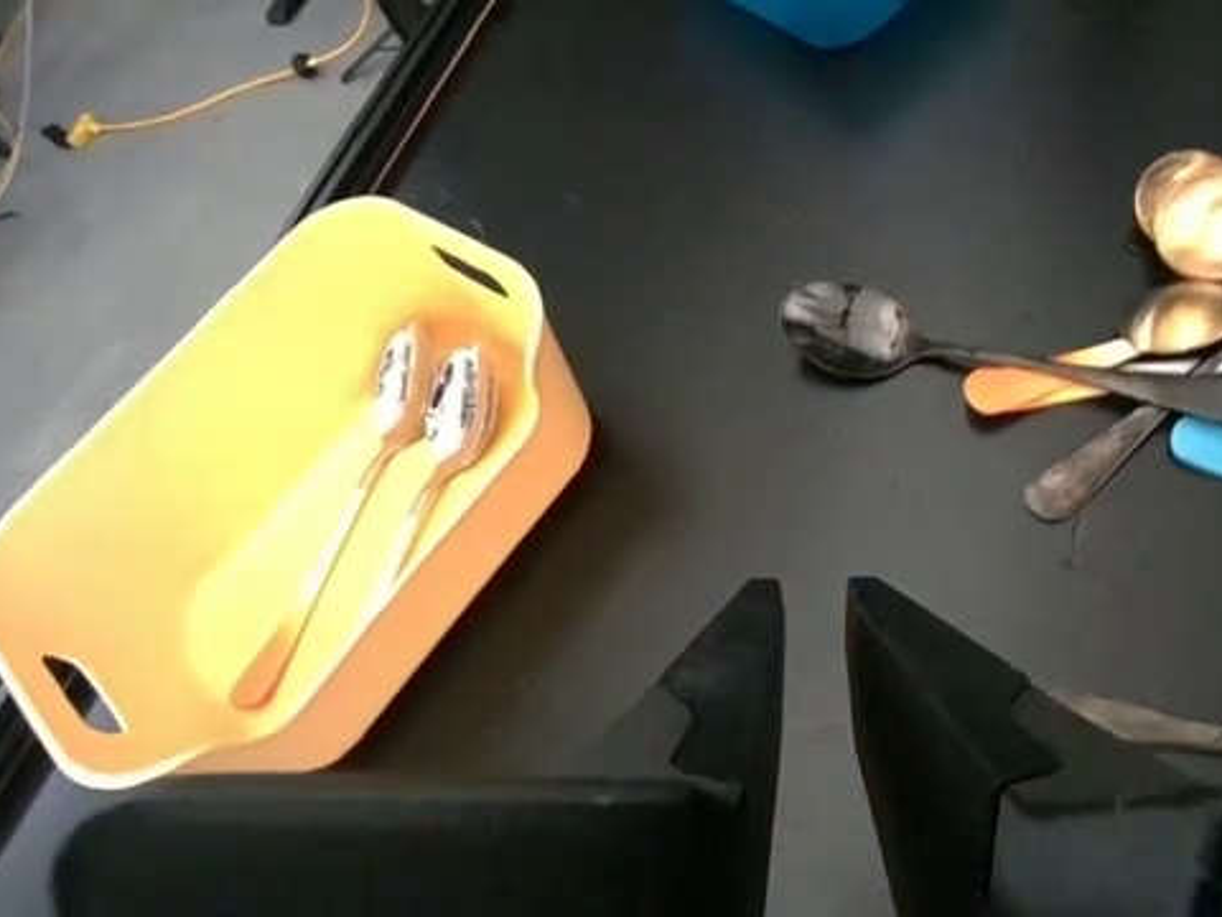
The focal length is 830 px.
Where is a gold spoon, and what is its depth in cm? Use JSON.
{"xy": [406, 357], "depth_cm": 35.4}
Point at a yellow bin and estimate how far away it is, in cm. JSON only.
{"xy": [151, 551], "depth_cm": 33.4}
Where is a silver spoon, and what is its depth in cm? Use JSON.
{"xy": [854, 332], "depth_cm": 30.7}
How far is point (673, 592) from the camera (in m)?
0.292
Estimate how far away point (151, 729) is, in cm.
28.0
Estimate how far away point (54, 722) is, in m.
0.236
